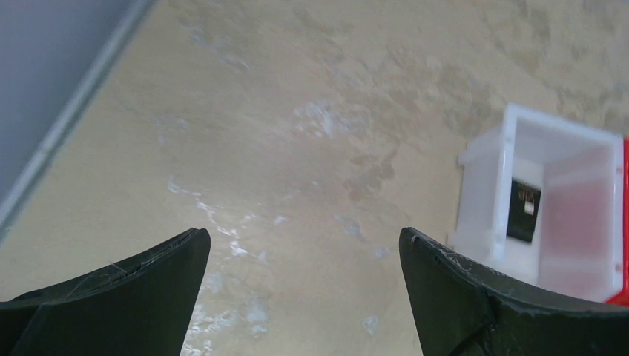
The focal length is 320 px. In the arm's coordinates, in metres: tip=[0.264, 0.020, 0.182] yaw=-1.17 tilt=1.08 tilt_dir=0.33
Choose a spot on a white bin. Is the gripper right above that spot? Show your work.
White bin: at (486, 159)
Spot straight below the gripper: (287, 248)
Offset right in the picture: about 0.186 m
Offset up in the picture: about 0.083 m
Picture right, in the arm's axes = (cos(yaw), sin(yaw)) = (cos(-1.17), sin(-1.17)) = (0.390, -0.921)
Picture up, in the arm's axes = (-sin(yaw), cos(yaw)) = (0.921, 0.390)
Move = offset right * picture right + offset up * picture up = 0.186 * (0.390, -0.921) + 0.083 * (0.921, 0.390) = (0.149, -0.139) m
Target = tip + move = (0.264, 0.020) + (0.149, -0.139) = (0.413, -0.119) m
Distance to move = sqrt(0.149^2 + (-0.139)^2) = 0.204 m
Lined up (within 0.02 m)? 0.204 >= 0.02, so no
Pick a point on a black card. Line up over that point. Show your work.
Black card: at (523, 212)
Spot straight below the gripper: (287, 248)
Offset right in the picture: about 0.256 m
Offset up in the picture: about 0.040 m
Picture right, in the arm's axes = (cos(yaw), sin(yaw)) = (cos(-1.17), sin(-1.17)) = (0.390, -0.921)
Picture up, in the arm's axes = (-sin(yaw), cos(yaw)) = (0.921, 0.390)
Move = offset right * picture right + offset up * picture up = 0.256 * (0.390, -0.921) + 0.040 * (0.921, 0.390) = (0.137, -0.220) m
Target = tip + move = (0.264, 0.020) + (0.137, -0.220) = (0.401, -0.200) m
Distance to move = sqrt(0.137^2 + (-0.220)^2) = 0.259 m
Lined up before the move (within 0.02 m)? 0.259 >= 0.02, so no
